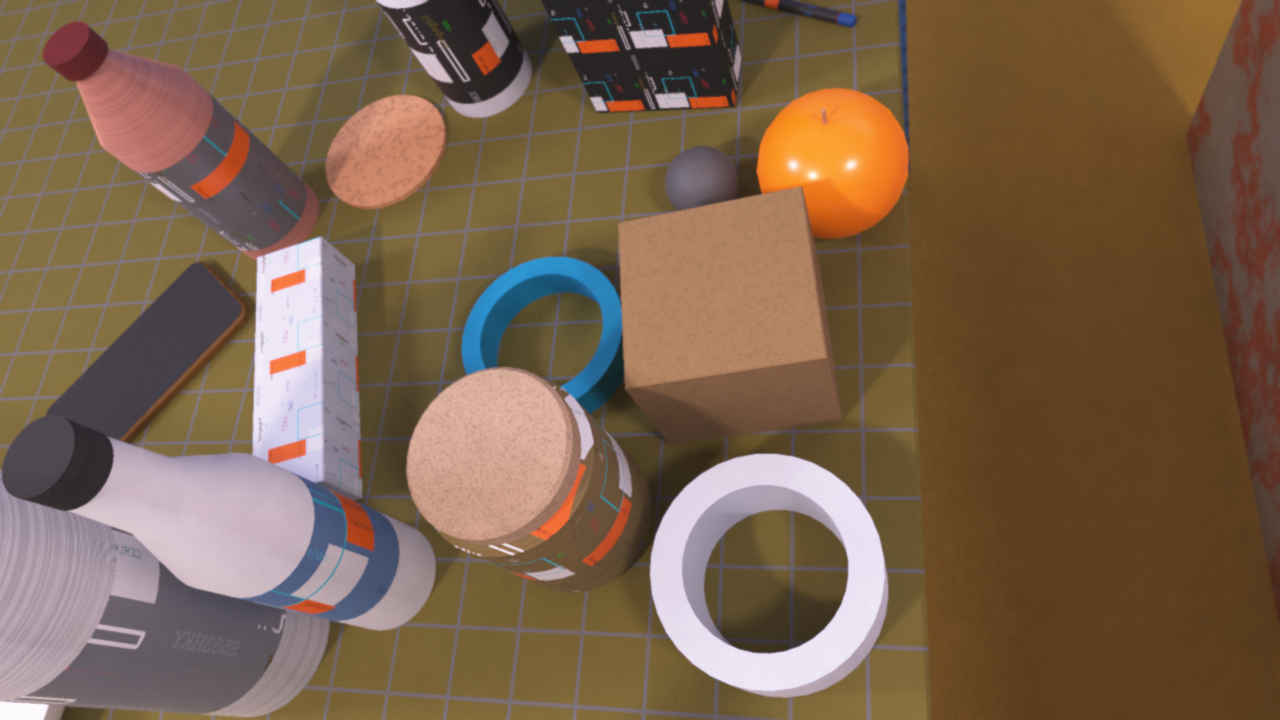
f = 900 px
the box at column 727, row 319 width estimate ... 0.095 metres.
